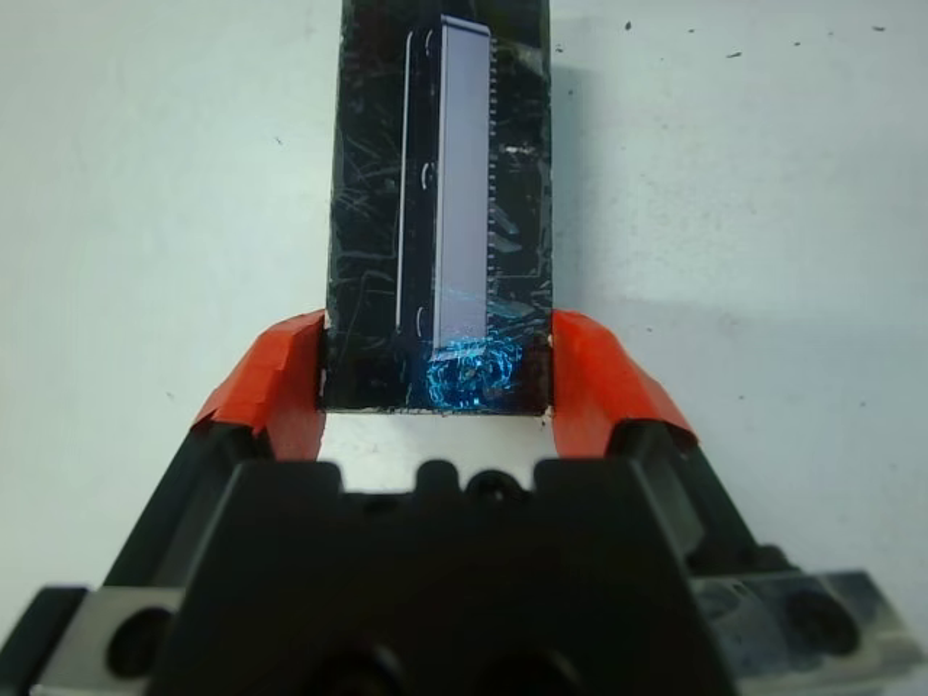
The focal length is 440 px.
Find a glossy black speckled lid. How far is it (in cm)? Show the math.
Position in the image: (373, 219)
Opposite edges: (331, 208), (551, 208)
Size in pixels = 551 - 331 = 220 px
Physical size ≈ 5.7 cm
Distance from the camera = focal length * physical size / size in pixels = 440 * 5.7 / 220 = 11.4 cm
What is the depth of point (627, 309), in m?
0.129
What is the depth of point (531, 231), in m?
0.113
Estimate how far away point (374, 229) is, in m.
0.113
